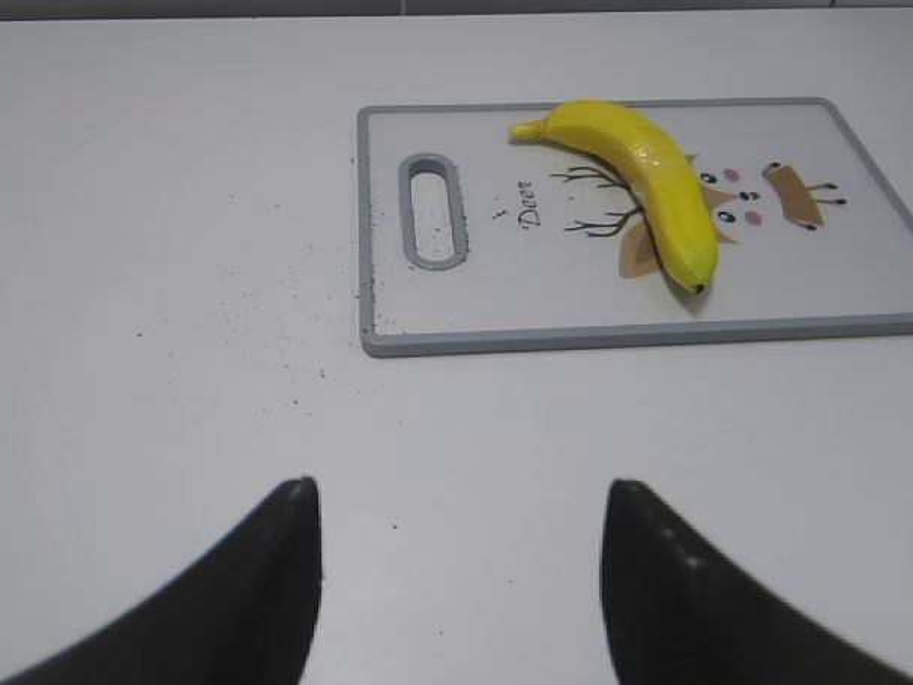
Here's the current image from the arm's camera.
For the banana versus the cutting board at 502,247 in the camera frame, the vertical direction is up.
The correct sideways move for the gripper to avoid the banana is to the left.
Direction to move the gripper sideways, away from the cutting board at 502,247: left.
